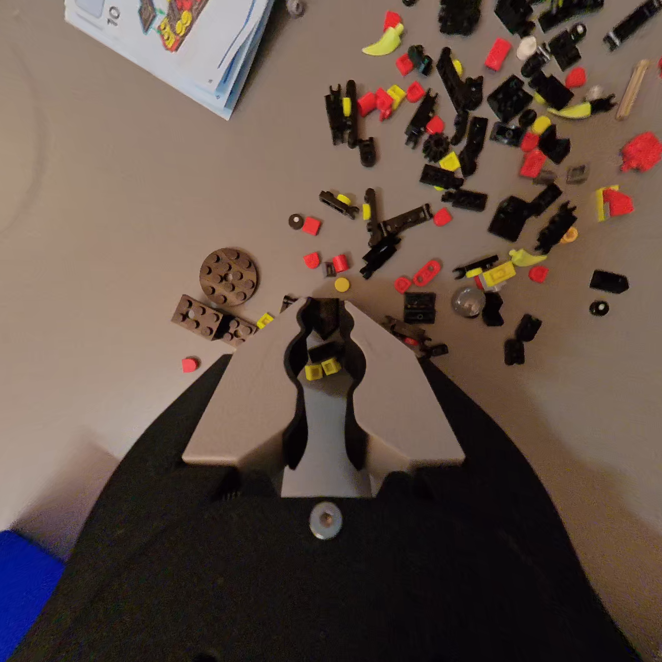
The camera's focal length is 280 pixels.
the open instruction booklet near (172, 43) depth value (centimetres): 14.3
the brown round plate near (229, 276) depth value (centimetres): 15.6
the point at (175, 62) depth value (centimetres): 14.5
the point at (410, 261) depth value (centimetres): 15.3
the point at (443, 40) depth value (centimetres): 14.4
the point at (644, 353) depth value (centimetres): 15.2
